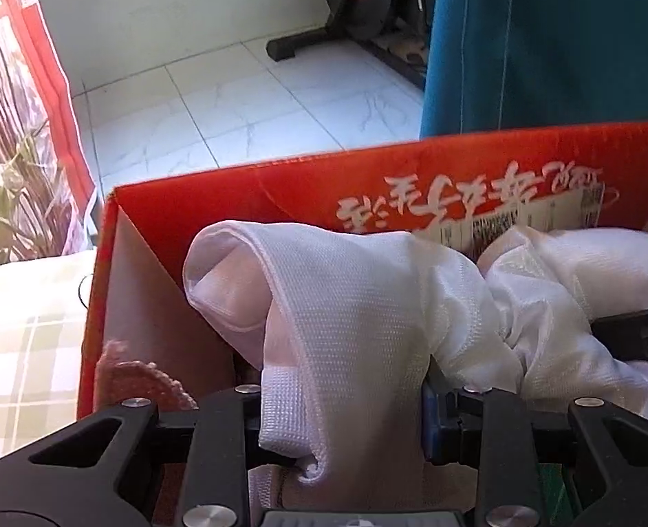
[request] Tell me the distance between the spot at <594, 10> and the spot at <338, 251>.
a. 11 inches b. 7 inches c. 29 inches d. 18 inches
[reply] a
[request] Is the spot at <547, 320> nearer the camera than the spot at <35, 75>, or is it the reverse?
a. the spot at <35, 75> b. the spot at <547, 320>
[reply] b
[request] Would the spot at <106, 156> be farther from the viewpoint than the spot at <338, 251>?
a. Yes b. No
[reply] a
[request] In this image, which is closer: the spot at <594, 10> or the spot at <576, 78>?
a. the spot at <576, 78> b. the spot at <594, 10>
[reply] b
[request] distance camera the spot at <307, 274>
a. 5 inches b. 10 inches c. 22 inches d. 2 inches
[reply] a
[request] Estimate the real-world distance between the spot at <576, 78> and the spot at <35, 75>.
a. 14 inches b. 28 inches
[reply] b
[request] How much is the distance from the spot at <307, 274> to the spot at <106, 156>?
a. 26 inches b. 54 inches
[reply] b
